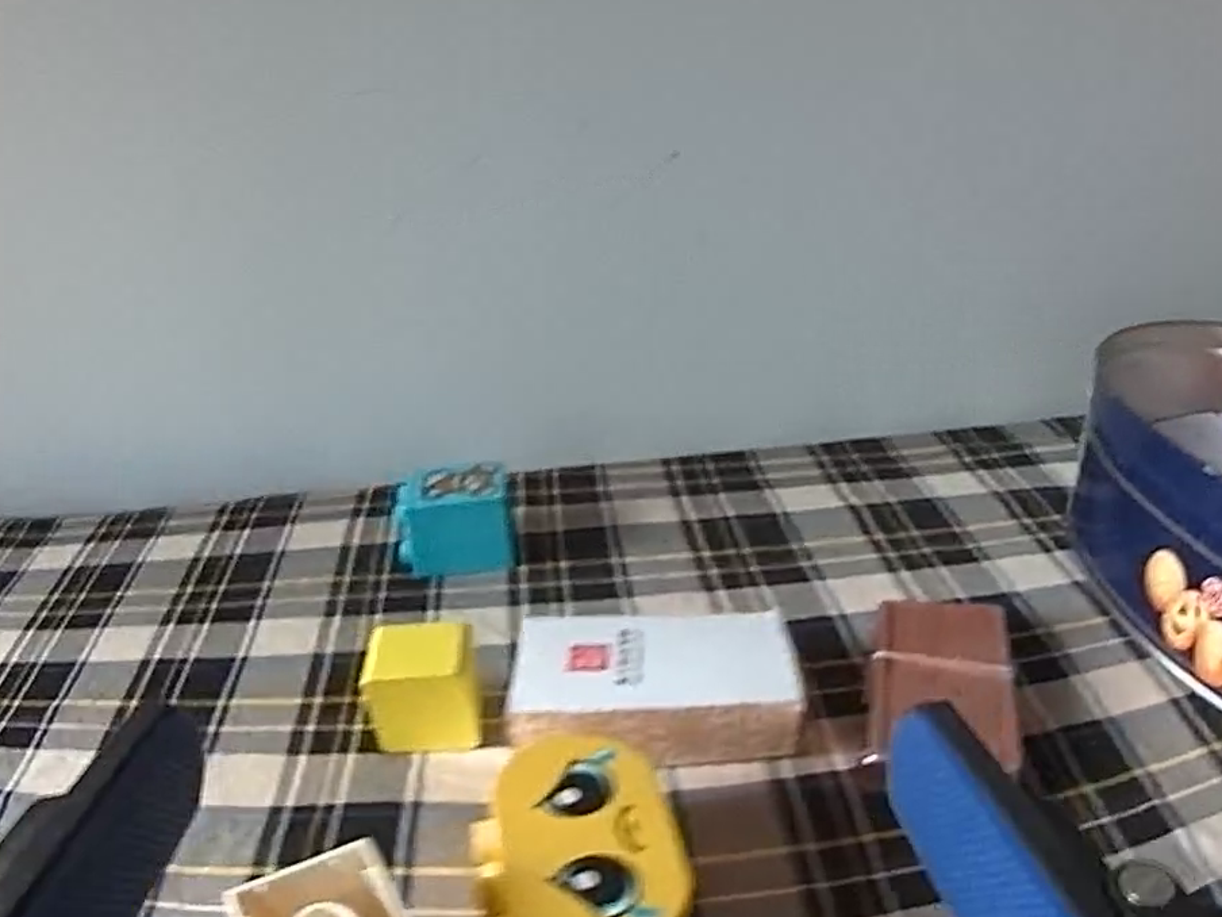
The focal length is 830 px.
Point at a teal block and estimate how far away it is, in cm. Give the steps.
Position in the image: (453, 518)
Opposite edges: (392, 528), (513, 517)
Apparent size = √((513 - 392)² + (528 - 517)²) = 121 px
Real size ≈ 4.5 cm
Depth = focal length × real size / apparent size = 830 × 4.5 / 121 = 30.9 cm
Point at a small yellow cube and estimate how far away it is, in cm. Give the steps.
Position in the image: (422, 687)
Opposite edges: (418, 623), (422, 753)
Apparent size = √((422 - 418)² + (753 - 623)²) = 130 px
Real size ≈ 3.7 cm
Depth = focal length × real size / apparent size = 830 × 3.7 / 130 = 23.6 cm
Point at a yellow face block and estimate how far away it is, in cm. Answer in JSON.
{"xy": [588, 883], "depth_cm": 14.8}
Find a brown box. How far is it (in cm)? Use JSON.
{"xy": [946, 674], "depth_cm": 20.7}
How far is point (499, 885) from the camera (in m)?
0.150
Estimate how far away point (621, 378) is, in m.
0.374
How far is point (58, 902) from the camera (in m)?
0.065
